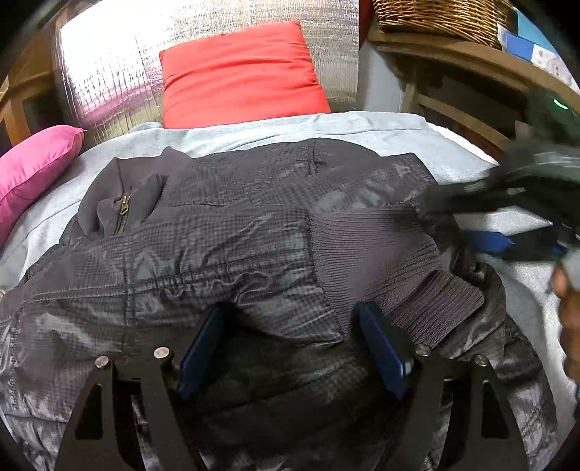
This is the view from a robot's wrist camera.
more distant: the red pillow located at (243, 73) or point (207, 204): the red pillow located at (243, 73)
the brass zipper located at (123, 210) z distance from camera: 169 mm
distant one of the bed located at (362, 126), point (371, 146): the bed located at (362, 126)
